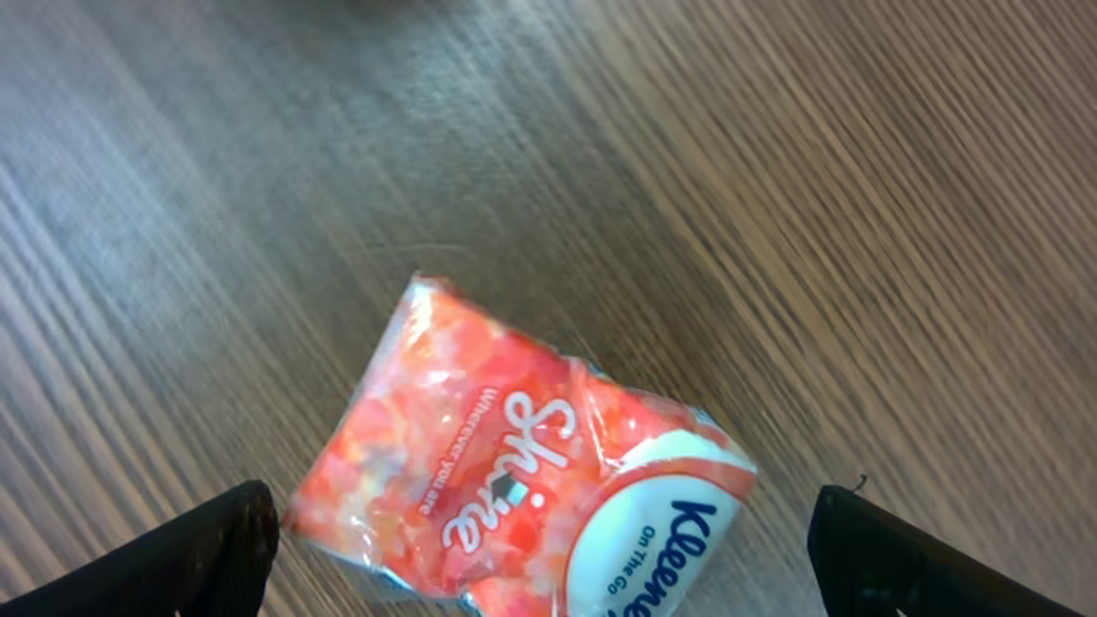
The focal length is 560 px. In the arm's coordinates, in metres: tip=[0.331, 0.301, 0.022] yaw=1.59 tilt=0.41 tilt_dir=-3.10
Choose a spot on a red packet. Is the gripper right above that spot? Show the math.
Red packet: pixel (532, 489)
Going straight down, the gripper lands at: (542, 511)
Error right in the picture ≈ -0.002 m
Error up in the picture ≈ 0.005 m
Picture right, in the arm's axes = (cos(yaw), sin(yaw)) = (cos(1.59), sin(1.59)) = (-0.019, 1.000)
Picture up, in the arm's axes = (-sin(yaw), cos(yaw)) = (-1.000, -0.019)
Move = error right × picture right + error up × picture up = -0.002 × (-0.019, 1.000) + 0.005 × (-1.000, -0.019) = (-0.005, -0.002) m
Goal = tip + move = (0.331, 0.301) + (-0.005, -0.002) = (0.326, 0.299) m
Distance to move = √((-0.005)² + (-0.002)²) = 0.005 m
Lined up (within 0.02 m)? 0.005 < 0.02, so yes
